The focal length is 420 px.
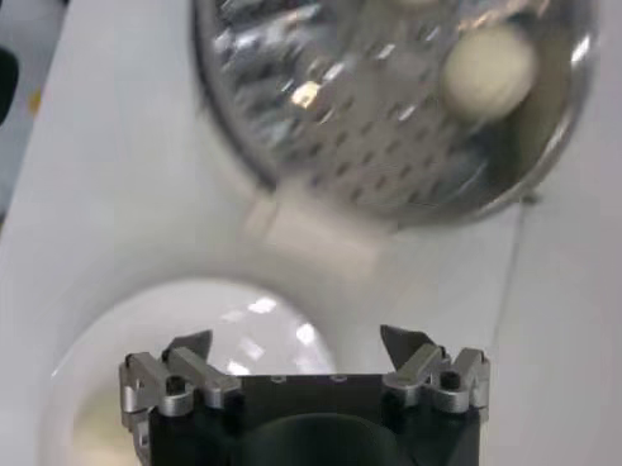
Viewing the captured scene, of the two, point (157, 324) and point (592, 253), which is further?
point (592, 253)

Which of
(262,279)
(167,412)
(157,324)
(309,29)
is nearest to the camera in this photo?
(167,412)

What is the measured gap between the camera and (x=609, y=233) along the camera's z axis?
1.561 feet

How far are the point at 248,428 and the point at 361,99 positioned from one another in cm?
28.0

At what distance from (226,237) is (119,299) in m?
0.127

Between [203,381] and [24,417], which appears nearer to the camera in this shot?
[203,381]

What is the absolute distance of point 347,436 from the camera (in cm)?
12.7

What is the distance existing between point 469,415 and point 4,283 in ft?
1.385

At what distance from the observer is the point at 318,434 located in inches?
5.01

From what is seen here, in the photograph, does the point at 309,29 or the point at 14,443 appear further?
the point at 14,443

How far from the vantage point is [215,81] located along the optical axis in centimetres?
28.0

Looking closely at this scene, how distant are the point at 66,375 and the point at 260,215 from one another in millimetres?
252

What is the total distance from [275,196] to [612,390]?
397 mm

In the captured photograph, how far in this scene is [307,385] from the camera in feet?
0.517

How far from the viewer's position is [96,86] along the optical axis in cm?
41.0

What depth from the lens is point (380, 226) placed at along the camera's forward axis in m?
0.290

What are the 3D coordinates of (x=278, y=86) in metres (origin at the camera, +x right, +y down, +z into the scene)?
(-0.026, -0.112, 0.322)

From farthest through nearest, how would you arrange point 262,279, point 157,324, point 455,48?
1. point 262,279
2. point 157,324
3. point 455,48

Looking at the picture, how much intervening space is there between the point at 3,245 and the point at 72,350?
123 mm

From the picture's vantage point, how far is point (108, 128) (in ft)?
1.356

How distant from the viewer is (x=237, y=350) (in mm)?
445

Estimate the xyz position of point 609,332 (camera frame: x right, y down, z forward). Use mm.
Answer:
(305, 102, 446)

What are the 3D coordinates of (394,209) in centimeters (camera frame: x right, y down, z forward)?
(6.9, -1.9, 35.4)
